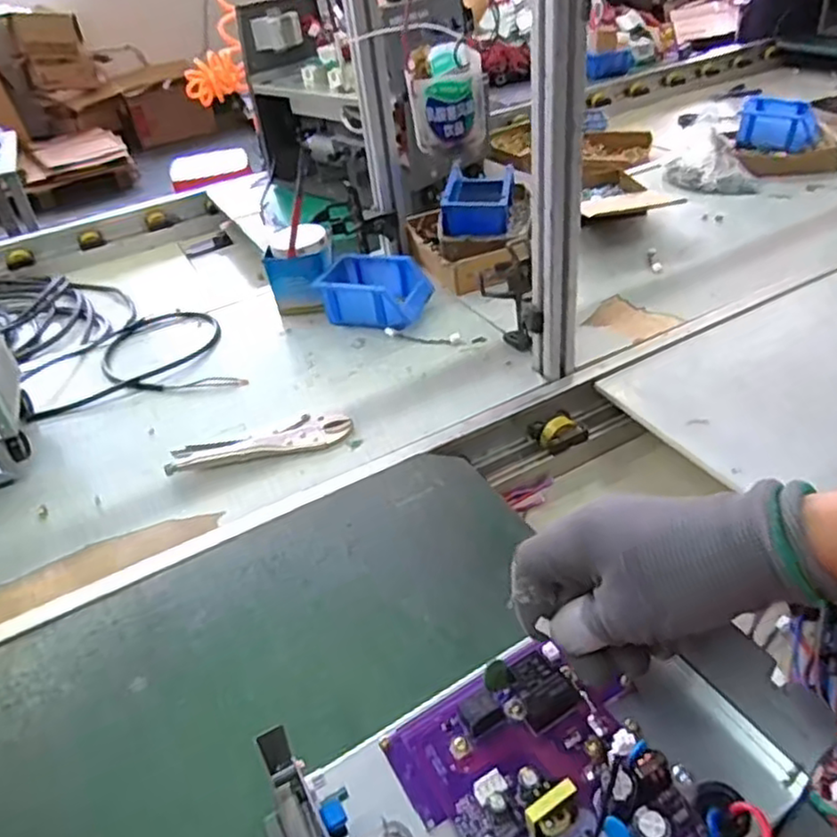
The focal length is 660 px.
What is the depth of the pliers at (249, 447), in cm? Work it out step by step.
Edge pixels: (173, 457), (354, 424)
True span across the view ≈ 21.9 cm
Span in the image = √((354 − 173)² + (457 − 424)²) = 184 px
Distance from the camera = focal length × true span ÷ span in the image = 660 × 21.9 ÷ 184 = 78.6 cm
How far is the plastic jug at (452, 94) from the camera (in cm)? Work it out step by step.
Edge pixels: (444, 42), (463, 162)
True span across the view ≈ 10.5 cm
Span in the image = √((463 − 444)² + (162 − 42)²) = 121 px
Distance from the camera = focal length × true span ÷ span in the image = 660 × 10.5 ÷ 121 = 57.3 cm
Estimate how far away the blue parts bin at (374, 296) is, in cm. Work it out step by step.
Edge pixels: (314, 286), (433, 290)
True span across the view ≈ 18.3 cm
Span in the image = √((433 − 314)² + (290 − 286)²) = 119 px
Distance from the camera = focal length × true span ÷ span in the image = 660 × 18.3 ÷ 119 = 101.5 cm
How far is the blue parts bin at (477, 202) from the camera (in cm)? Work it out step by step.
Edge pixels: (440, 201), (513, 201)
True span across the view ≈ 11.9 cm
Span in the image = 513 − 440 = 73 px
Distance from the camera = focal length × true span ÷ span in the image = 660 × 11.9 ÷ 73 = 107.6 cm
